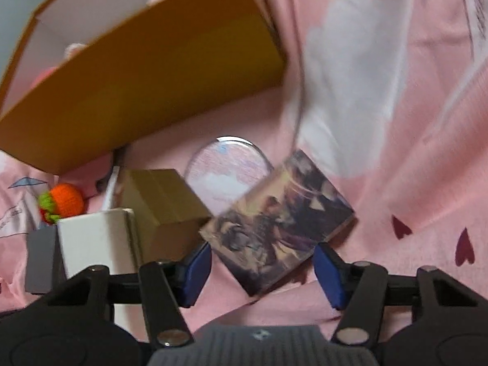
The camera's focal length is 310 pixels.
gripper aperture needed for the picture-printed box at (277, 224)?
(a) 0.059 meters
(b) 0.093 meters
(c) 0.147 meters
a
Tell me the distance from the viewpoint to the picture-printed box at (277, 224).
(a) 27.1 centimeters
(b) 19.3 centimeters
b
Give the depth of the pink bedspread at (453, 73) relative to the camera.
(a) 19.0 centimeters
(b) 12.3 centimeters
b
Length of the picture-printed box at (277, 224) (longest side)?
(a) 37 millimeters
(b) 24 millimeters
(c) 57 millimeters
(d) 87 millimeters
d
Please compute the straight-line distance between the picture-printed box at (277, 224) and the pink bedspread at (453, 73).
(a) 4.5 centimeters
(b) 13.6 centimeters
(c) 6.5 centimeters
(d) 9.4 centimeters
b
